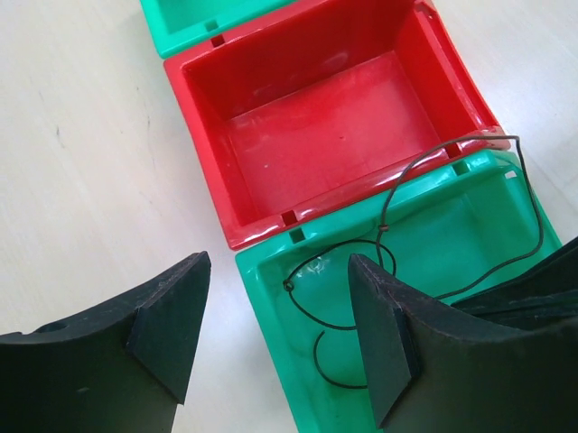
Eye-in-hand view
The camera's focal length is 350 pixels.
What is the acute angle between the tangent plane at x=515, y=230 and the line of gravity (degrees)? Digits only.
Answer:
18
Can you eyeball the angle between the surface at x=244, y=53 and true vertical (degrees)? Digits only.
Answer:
1
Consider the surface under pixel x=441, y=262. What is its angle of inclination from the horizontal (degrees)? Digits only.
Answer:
1
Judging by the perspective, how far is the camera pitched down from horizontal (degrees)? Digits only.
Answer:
79
